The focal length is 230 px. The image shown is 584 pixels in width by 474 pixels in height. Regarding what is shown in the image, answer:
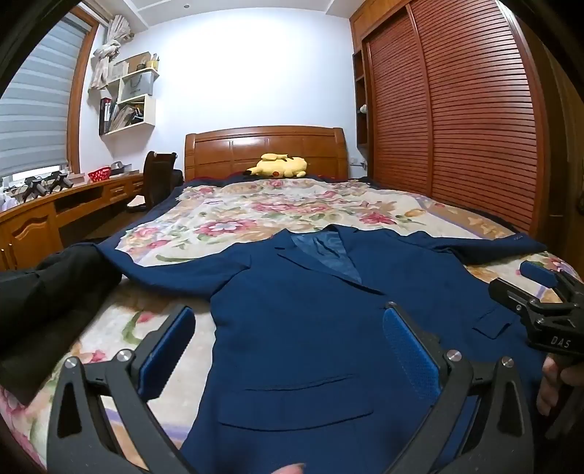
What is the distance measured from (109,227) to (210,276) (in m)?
1.245

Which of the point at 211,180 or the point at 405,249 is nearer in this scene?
the point at 405,249

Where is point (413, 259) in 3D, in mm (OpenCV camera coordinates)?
(253, 36, 409)

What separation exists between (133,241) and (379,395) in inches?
30.56

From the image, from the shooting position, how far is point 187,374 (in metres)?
0.195

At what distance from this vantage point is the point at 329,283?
1.206 feet

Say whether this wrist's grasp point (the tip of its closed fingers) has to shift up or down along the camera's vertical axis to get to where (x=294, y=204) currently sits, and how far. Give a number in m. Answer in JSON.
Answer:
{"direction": "up", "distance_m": 0.218}

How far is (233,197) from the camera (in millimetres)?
1257

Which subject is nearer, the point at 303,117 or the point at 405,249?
the point at 405,249

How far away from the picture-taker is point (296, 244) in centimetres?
54.4

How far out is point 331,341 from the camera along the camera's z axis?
236mm

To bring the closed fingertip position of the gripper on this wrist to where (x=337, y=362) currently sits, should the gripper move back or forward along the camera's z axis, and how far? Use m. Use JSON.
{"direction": "forward", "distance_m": 0.073}

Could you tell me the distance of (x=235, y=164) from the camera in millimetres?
1790

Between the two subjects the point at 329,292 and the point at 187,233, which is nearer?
the point at 329,292

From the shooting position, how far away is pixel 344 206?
965 mm

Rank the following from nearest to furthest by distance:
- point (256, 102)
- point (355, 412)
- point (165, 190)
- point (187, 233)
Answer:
point (355, 412)
point (187, 233)
point (165, 190)
point (256, 102)

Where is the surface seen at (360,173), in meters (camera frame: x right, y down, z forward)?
(0.718, -0.693, 2.126)

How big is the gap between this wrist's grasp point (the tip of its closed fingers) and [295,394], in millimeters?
111

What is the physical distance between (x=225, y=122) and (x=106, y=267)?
73.35 inches

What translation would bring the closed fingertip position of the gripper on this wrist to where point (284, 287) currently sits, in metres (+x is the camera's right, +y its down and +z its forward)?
(-0.009, 0.035, 0.209)

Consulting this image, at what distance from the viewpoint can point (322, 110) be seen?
73.23 inches

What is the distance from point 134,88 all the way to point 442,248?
94.47 inches

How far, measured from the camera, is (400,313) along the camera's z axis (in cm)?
9.0

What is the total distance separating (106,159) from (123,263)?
2.109 metres

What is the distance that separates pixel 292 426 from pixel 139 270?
1.057 feet

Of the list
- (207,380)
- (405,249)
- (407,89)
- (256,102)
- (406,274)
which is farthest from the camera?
(256,102)

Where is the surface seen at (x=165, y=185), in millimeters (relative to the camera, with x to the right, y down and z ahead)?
(-859, -387, 1340)
